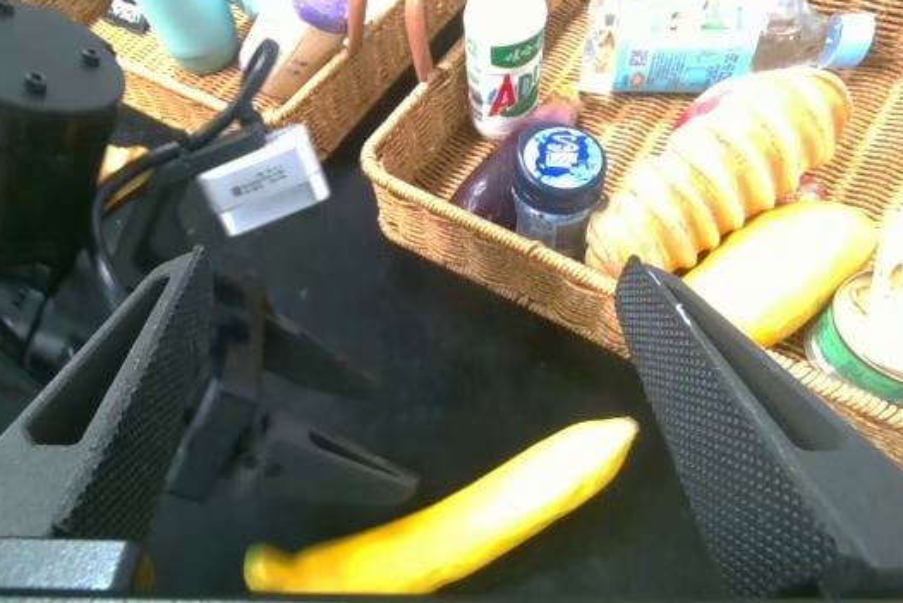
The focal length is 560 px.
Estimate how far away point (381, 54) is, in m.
0.459
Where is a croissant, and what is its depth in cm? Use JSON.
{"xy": [732, 164], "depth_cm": 28.4}
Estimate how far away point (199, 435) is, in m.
0.199
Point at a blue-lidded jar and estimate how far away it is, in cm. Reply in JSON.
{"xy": [560, 155], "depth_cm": 30.1}
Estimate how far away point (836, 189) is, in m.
0.353
